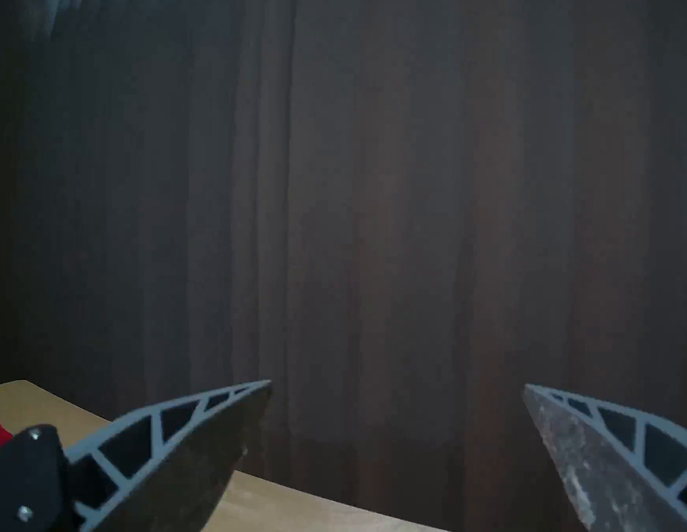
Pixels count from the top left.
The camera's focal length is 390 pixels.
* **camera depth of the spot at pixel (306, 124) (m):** 0.94
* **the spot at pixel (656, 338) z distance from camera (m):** 0.58
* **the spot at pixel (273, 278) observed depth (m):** 0.99
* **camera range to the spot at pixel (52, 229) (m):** 1.55
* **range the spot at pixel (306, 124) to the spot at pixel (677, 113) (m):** 0.78
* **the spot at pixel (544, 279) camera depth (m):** 0.68
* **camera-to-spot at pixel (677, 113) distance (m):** 0.55
